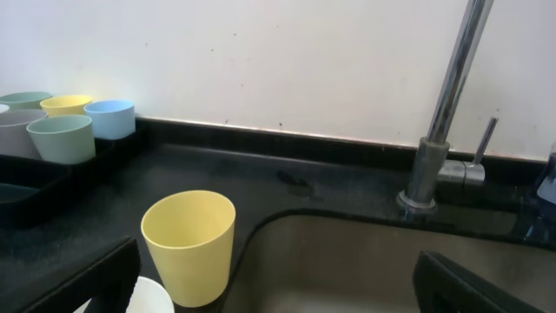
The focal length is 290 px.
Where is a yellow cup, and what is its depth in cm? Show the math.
Position in the image: (188, 221)
Edges: (177, 193), (218, 295)
Size in pixels = √((218 - 177)² + (295 - 193)²) = 110 px
Real size ≈ 10.0 cm
Distance from the camera = focal length × real size / size in pixels = 290 × 10.0 / 110 = 26.4 cm
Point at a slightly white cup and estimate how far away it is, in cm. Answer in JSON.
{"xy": [149, 301], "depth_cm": 25.2}
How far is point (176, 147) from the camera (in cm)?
53.7
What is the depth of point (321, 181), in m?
0.452
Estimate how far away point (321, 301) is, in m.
0.400
